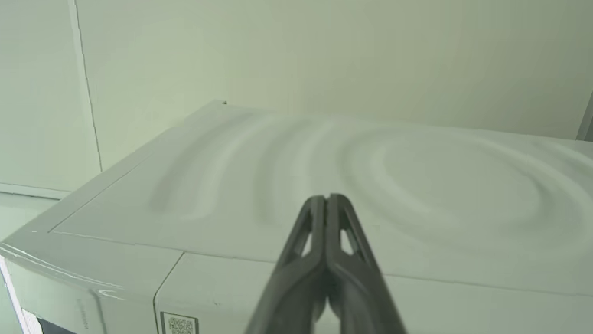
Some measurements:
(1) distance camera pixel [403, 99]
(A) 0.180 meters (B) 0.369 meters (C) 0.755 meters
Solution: (C) 0.755 meters
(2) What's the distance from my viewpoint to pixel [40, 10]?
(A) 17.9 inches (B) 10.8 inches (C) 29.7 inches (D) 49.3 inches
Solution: (C) 29.7 inches
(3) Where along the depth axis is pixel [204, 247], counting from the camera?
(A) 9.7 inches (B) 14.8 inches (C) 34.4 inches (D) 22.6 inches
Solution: (A) 9.7 inches
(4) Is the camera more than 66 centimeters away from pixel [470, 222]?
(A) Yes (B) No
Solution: (B) No
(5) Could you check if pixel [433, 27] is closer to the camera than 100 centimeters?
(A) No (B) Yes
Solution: (B) Yes
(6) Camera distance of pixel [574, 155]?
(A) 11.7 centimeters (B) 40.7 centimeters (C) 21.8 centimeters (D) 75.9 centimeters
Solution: (B) 40.7 centimeters
